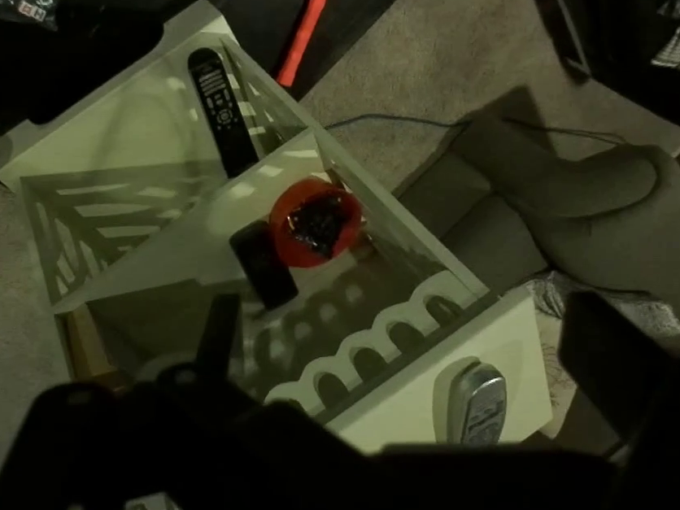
### Please determine whether the spot at x=429, y=211 is closer to the camera than the spot at x=654, y=268. Yes or no?
no

### Quick sanity check: the spot at x=228, y=134 more than 0.5 meters out from the camera? Yes or no?
yes

### What's the depth to the spot at x=231, y=272? A rough figure will do.
Its depth is about 0.8 meters.

### Identify the one closer to the camera: the spot at x=85, y=101 or the spot at x=470, y=2.
The spot at x=85, y=101.

### How far off is the spot at x=620, y=113 from whoever took this picture? A rough figure will do.
Looks like 2.5 meters.

### What is the Euclidean distance between the spot at x=228, y=134 and the spot at x=654, y=268? A rough figure will do.
About 1.2 meters apart.

